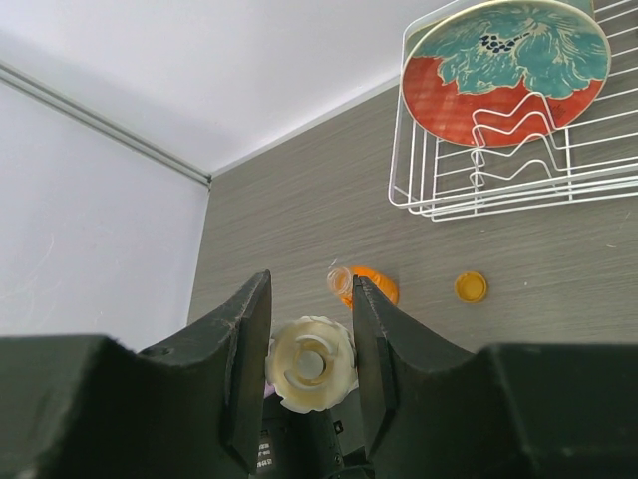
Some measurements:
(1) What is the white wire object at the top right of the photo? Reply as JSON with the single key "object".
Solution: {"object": "dish rack"}
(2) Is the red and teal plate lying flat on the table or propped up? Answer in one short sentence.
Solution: The plate is propped up.
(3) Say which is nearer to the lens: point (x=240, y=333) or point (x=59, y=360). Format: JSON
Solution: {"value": "point (x=59, y=360)"}
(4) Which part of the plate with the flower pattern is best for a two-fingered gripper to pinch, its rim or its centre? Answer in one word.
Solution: Rim
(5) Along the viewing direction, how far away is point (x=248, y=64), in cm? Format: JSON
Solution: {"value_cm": 75.0}
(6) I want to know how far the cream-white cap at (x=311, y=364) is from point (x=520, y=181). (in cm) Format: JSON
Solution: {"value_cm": 48.2}
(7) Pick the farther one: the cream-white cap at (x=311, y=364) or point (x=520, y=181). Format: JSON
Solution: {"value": "point (x=520, y=181)"}
